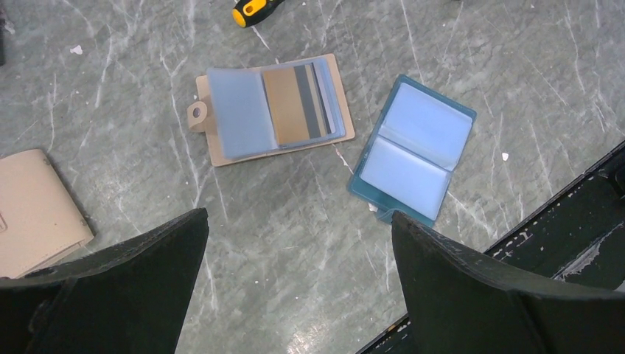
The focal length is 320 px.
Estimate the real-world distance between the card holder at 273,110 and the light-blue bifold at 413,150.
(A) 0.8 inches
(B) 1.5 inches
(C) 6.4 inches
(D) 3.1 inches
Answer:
C
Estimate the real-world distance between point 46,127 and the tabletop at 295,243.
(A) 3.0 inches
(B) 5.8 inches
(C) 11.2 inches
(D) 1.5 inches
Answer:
C
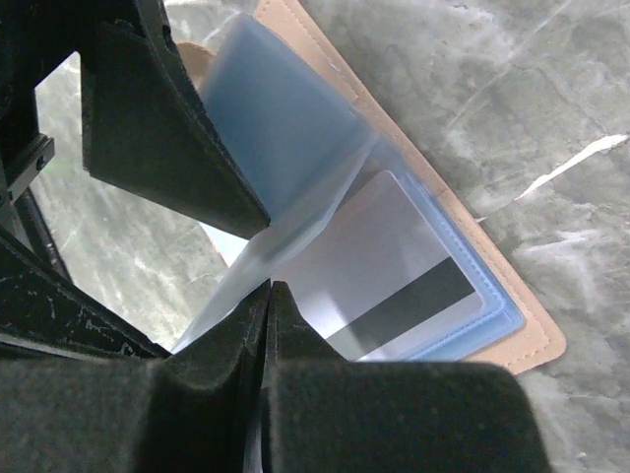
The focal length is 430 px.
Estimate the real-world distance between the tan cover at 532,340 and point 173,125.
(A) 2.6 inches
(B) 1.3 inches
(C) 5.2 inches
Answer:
C
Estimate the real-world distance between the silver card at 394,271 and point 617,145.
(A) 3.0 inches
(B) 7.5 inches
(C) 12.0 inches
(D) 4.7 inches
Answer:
A
